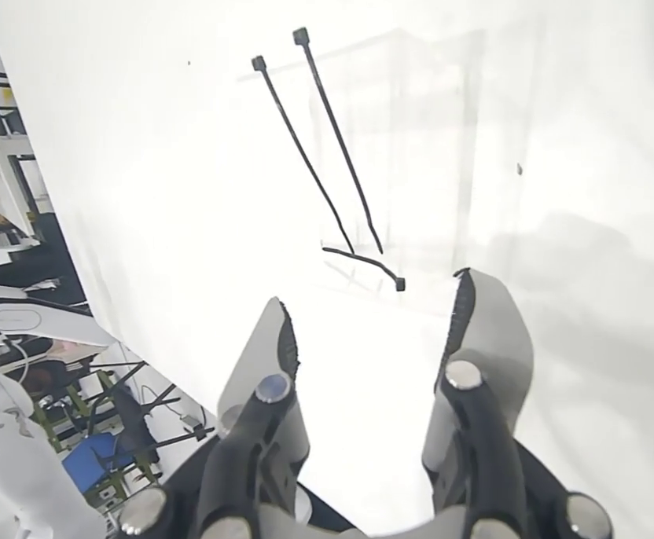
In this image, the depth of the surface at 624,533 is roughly 12 cm.
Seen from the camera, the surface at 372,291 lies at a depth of 20 cm.
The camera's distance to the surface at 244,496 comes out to 7 cm.
